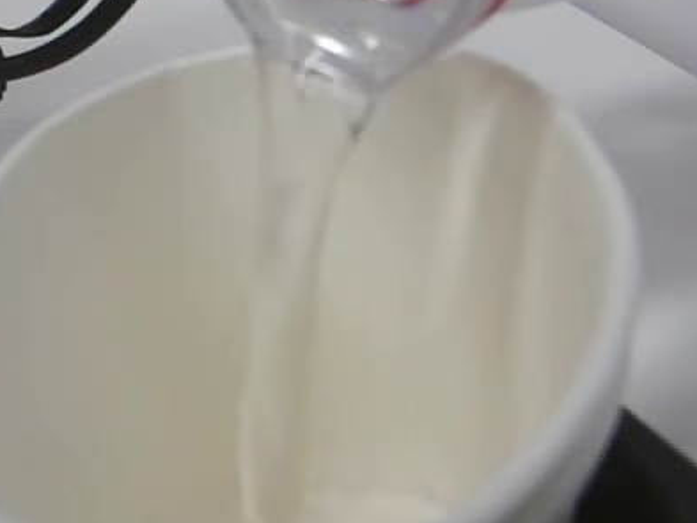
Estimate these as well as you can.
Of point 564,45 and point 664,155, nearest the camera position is point 664,155.
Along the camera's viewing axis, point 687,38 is 42.6 cm out.
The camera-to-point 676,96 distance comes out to 39.9 cm.
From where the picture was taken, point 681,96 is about 39.9 cm away.
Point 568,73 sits 41.5 cm from the camera.
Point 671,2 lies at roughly 42.7 cm from the camera.
